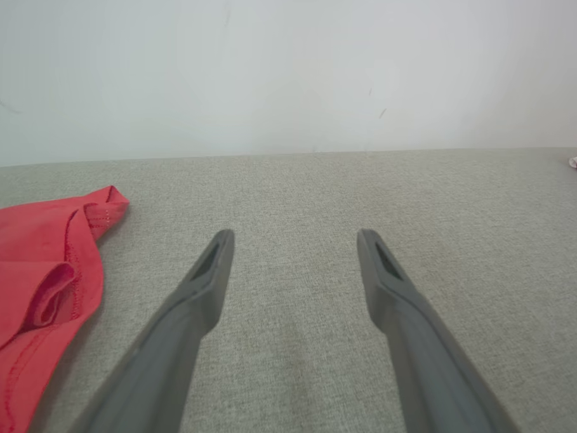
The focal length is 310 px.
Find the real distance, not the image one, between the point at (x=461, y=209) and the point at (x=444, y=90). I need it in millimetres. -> 350mm.
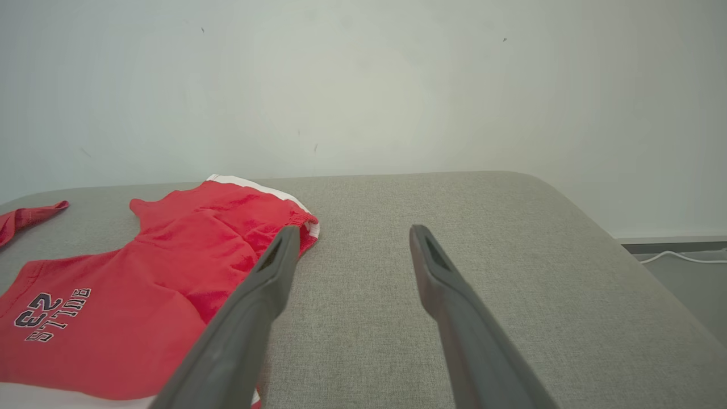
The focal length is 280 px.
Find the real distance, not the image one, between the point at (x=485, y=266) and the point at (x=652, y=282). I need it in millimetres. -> 173mm.
